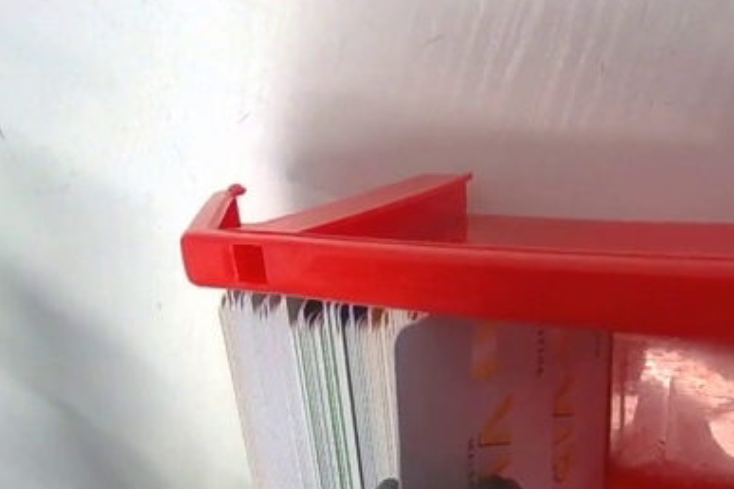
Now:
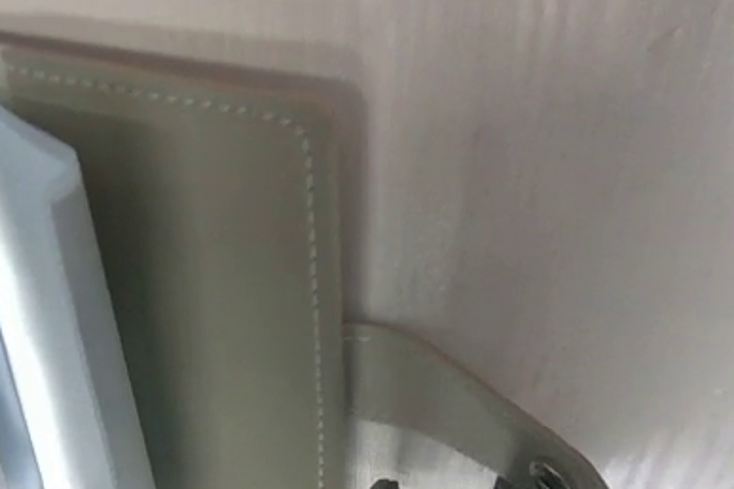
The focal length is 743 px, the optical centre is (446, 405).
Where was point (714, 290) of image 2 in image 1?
out of view
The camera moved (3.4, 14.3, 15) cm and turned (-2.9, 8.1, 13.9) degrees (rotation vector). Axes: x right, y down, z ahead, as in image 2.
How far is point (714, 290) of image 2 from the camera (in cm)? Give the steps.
Same point in image 1: out of view, so can't triangulate
Estimated depth ≈ 12.2 cm
